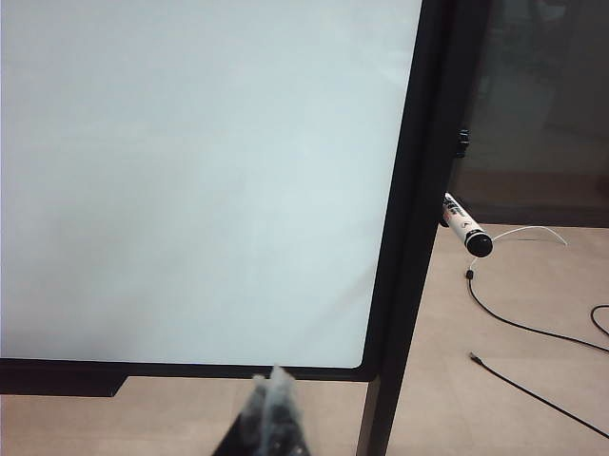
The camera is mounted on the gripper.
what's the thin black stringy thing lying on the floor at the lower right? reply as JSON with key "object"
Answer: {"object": "cable"}
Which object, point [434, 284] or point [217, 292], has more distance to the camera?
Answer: Point [434, 284]
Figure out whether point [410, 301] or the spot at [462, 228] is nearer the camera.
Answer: The spot at [462, 228]
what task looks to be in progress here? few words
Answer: unclear, maybe approaching a blank board
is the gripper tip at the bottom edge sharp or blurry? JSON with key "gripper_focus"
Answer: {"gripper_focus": "blurry"}
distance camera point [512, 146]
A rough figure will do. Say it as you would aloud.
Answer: One hundred ninety-six centimetres
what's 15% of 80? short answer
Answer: it's 12
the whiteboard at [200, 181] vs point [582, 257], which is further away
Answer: Point [582, 257]
